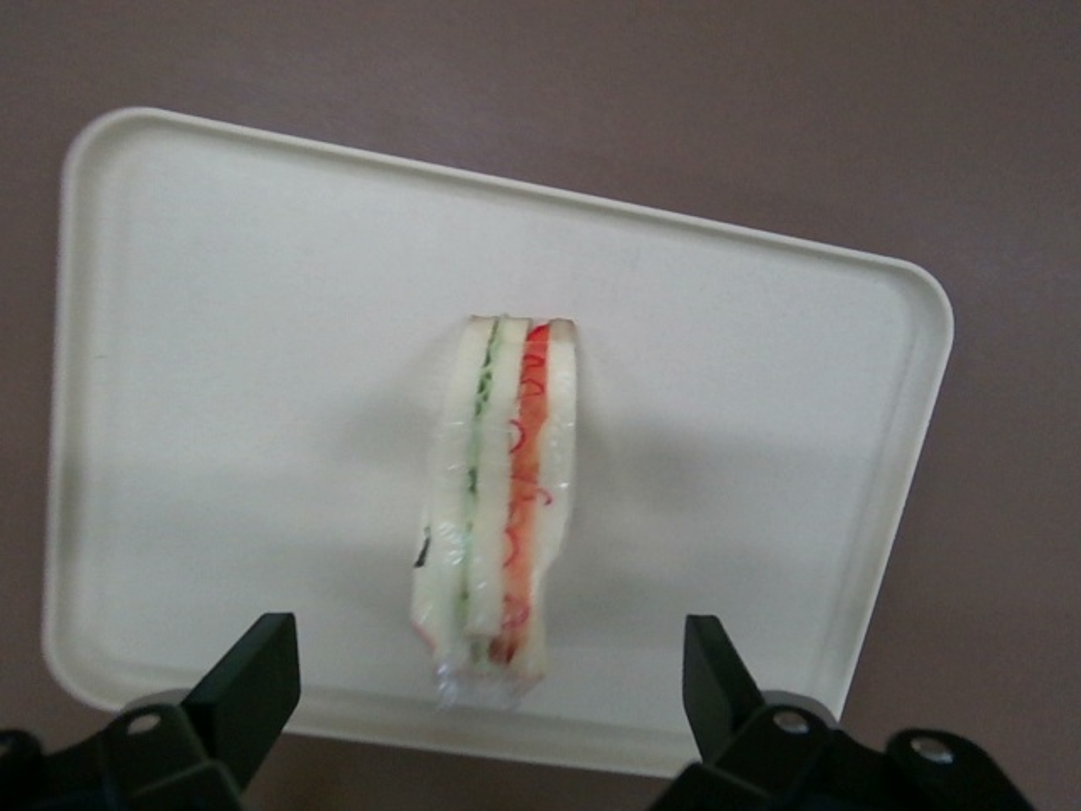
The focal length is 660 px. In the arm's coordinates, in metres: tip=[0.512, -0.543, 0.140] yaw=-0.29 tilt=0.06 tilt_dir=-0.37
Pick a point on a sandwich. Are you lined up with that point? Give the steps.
Sandwich: at (499, 506)
Spot straight below the gripper: (498, 541)
Gap right in the image ≈ 0.000 m
Gap up in the image ≈ 0.009 m
Image right, in the arm's axes = (cos(yaw), sin(yaw)) = (cos(-0.29), sin(-0.29)) = (0.958, -0.286)
Image up, in the arm's axes = (-sin(yaw), cos(yaw)) = (0.286, 0.958)
Move = gap right * image right + gap up * image up = 0.000 * (0.958, -0.286) + 0.009 * (0.286, 0.958) = (0.003, 0.009) m
Target = tip + move = (0.512, -0.543) + (0.003, 0.009) = (0.515, -0.534) m
Length of the move = sqrt(0.003^2 + 0.009^2) = 0.009 m
Lined up (within 0.02 m)? 0.009 < 0.02, so yes
